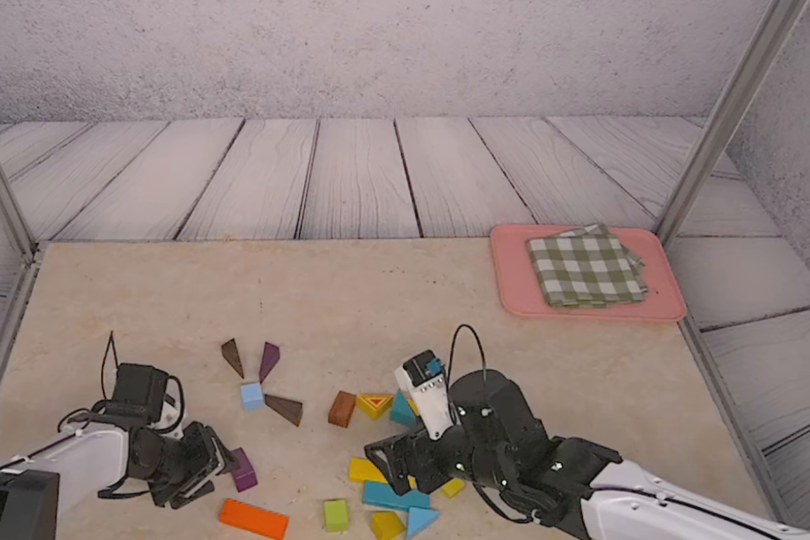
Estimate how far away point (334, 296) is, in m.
1.17
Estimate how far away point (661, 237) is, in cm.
123.1
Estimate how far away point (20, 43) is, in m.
0.98
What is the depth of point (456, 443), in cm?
71.8
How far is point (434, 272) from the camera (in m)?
1.20
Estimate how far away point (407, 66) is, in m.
1.01
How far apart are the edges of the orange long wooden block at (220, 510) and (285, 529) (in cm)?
10.2
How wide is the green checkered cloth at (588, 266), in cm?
19.1
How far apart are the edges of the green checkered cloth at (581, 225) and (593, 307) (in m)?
0.17
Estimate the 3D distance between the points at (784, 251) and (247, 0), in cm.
83.7
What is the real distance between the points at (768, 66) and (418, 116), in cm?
50.5
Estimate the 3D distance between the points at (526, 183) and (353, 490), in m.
0.62
